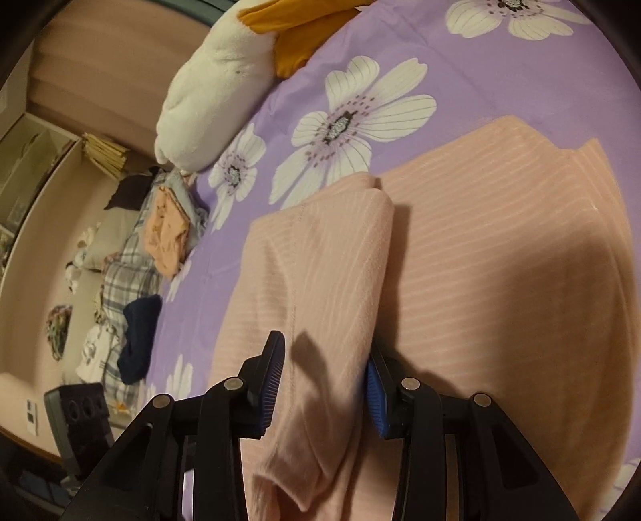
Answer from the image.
- Who is nearer to the camera, the spot at (390,72) or the spot at (123,176)?
- The spot at (390,72).
- Who is nearer to the camera, the spot at (373,231) or the spot at (238,89)?
- The spot at (373,231).
- Who is nearer to the camera, the spot at (213,428) or the spot at (519,200)?
- The spot at (213,428).
- Q: distance between the spot at (373,231) and the spot at (123,176)?
- ~192.4cm.
- Depth of the spot at (484,388) from the viewer?
- ~7.2cm.
- Give the 3D distance separating the spot at (484,388) and the spot at (519,200).
- ~8.1cm.
- Determine the distance from the spot at (213,428) to the spot at (390,72).
- ~34.3cm.
